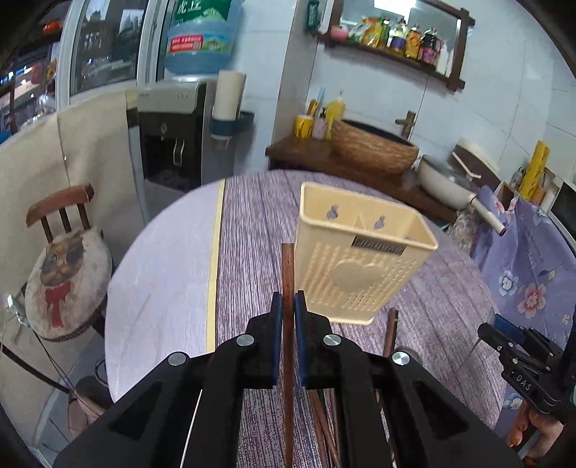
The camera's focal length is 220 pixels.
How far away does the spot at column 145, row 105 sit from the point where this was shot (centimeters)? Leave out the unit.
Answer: 55.3
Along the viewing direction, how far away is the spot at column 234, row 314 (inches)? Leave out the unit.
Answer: 10.3
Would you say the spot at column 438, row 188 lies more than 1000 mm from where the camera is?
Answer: No
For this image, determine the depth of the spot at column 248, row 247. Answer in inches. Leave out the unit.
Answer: 14.1
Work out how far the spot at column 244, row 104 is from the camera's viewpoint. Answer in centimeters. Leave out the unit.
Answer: 75.3
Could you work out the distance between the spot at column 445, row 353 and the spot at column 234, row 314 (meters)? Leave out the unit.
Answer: 0.325
